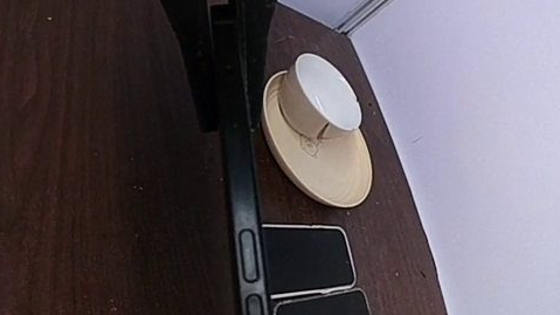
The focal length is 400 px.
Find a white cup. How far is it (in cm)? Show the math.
Pixel: (318, 101)
Edge pixels: (292, 64), (340, 136)
Size in pixels = sqrt((340 - 292)**2 + (136 - 64)**2) = 87 px
True size ~ 10.4 cm
Distance = focal length * true size / size in pixels = 400 * 10.4 / 87 = 47.8 cm
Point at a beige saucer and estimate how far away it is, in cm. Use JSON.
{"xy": [331, 169], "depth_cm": 52.0}
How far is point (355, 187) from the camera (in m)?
0.515
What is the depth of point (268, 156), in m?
0.462
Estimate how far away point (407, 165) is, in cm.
70.0
